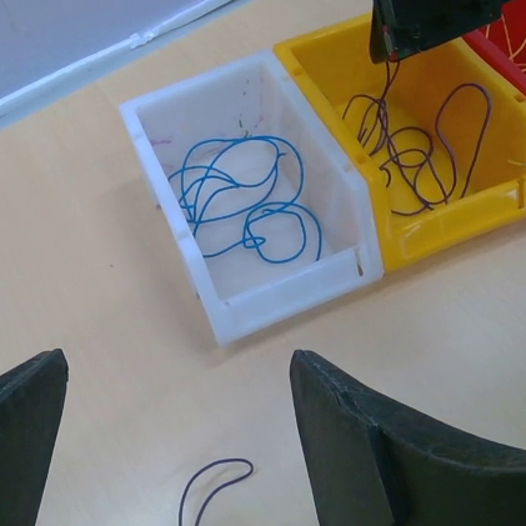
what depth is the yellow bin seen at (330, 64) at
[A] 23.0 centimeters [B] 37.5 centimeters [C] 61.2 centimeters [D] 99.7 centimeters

B

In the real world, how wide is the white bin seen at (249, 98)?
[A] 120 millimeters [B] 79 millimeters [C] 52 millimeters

A

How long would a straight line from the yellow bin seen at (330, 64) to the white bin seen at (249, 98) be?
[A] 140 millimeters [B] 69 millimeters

B

